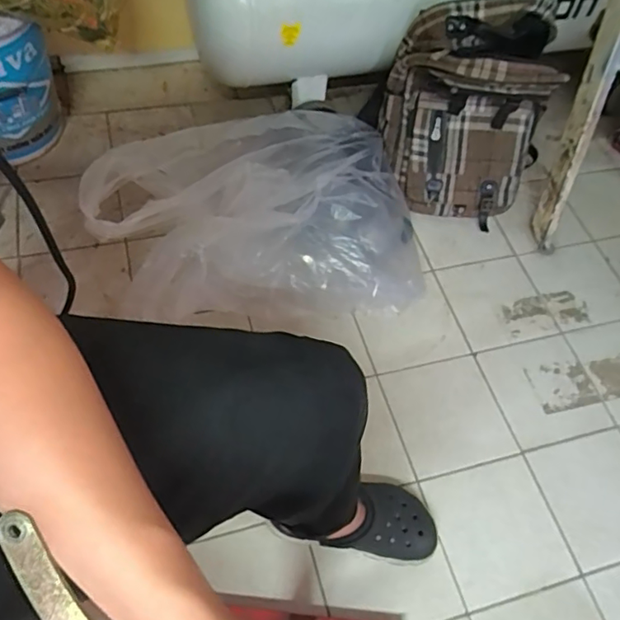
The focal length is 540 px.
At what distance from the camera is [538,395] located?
964mm

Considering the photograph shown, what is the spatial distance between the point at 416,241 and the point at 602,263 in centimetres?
39.1

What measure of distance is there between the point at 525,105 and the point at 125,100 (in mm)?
874

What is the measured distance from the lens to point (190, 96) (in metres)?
1.29

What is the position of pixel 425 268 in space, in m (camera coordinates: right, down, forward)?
(0.232, -0.083, 1.092)

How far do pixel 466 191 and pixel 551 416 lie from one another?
0.47 meters

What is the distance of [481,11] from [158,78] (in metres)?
0.76

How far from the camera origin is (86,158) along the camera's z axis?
1.16m

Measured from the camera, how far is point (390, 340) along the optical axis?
3.294 ft

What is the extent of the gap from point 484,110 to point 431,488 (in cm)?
70.0

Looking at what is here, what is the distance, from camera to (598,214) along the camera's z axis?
1.18 m

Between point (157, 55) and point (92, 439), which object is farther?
point (157, 55)

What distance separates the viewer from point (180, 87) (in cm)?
129.9

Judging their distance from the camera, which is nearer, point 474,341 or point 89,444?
point 89,444

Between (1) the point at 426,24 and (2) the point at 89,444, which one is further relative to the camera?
(1) the point at 426,24

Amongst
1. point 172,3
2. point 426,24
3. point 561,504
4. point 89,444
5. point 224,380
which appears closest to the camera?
point 89,444

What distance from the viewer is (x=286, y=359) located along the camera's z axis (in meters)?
0.41

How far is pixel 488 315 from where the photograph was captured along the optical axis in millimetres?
1046

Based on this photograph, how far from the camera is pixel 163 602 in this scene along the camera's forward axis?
0.25 metres

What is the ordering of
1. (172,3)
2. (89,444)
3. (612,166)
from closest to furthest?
(89,444)
(172,3)
(612,166)

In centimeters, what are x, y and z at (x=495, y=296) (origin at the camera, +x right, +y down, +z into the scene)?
(36.6, -2.6, 106.9)

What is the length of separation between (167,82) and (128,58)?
107 millimetres

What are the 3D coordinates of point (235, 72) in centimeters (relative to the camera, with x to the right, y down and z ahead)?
(-15.2, -48.4, 110.6)
